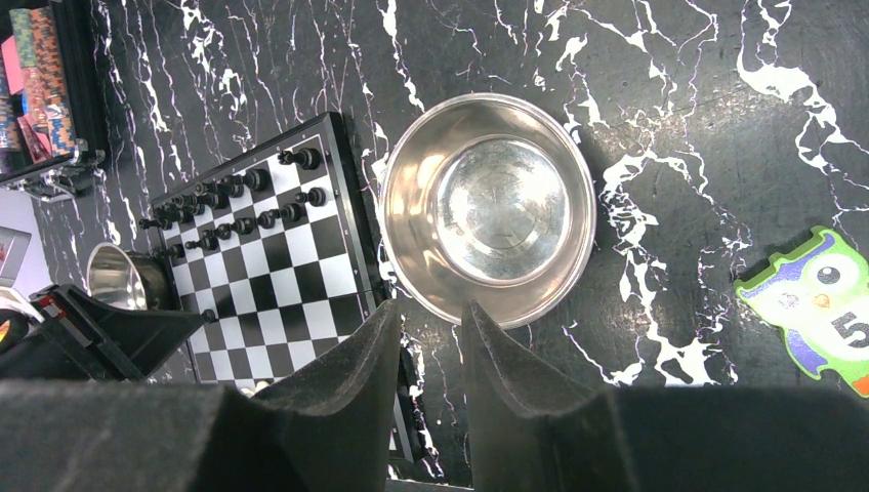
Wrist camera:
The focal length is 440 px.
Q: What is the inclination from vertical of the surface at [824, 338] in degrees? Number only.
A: 90
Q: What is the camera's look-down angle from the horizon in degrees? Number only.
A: 58
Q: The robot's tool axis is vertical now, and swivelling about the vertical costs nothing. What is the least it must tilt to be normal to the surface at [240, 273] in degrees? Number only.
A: 0
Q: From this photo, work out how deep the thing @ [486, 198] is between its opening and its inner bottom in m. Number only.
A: 0.04
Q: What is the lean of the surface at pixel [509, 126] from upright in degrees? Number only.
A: 24
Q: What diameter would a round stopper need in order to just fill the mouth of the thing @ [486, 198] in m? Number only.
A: 0.13
